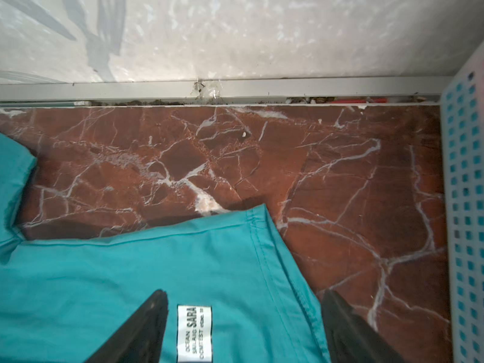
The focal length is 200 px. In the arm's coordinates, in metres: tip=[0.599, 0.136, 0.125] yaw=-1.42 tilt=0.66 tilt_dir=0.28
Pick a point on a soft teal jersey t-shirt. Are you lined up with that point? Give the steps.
Soft teal jersey t-shirt: at (51, 295)
Where the gripper would land if lowered straight down: (252, 258)
Error right in the image ≈ -0.207 m
Error up in the image ≈ -0.036 m
Image right, in the arm's axes = (cos(yaw), sin(yaw)) = (cos(-1.42), sin(-1.42)) = (0.150, -0.989)
Image up, in the arm's axes = (-sin(yaw), cos(yaw)) = (0.989, 0.150)
Move = error right × image right + error up × image up = -0.207 × (0.150, -0.989) + (-0.036) × (0.989, 0.150) = (-0.067, 0.199) m
Target = tip + move = (0.599, 0.136) + (-0.067, 0.199) = (0.532, 0.335) m
Distance to move = √((-0.067)² + 0.199²) = 0.210 m
Lined up (within 0.02 m)? 0.210 ≥ 0.02, so no
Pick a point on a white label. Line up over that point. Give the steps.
White label: at (194, 316)
Where the gripper would land if lowered straight down: (252, 258)
Error right in the image ≈ -0.056 m
Error up in the image ≈ -0.052 m
Image right, in the arm's axes = (cos(yaw), sin(yaw)) = (cos(-1.42), sin(-1.42)) = (0.150, -0.989)
Image up, in the arm's axes = (-sin(yaw), cos(yaw)) = (0.989, 0.150)
Move = error right × image right + error up × image up = -0.056 × (0.150, -0.989) + (-0.052) × (0.989, 0.150) = (-0.060, 0.048) m
Target = tip + move = (0.599, 0.136) + (-0.060, 0.048) = (0.539, 0.184) m
Distance to move = √((-0.060)² + 0.048²) = 0.077 m
Lined up before moving (within 0.02 m)? 0.077 ≥ 0.02, so no
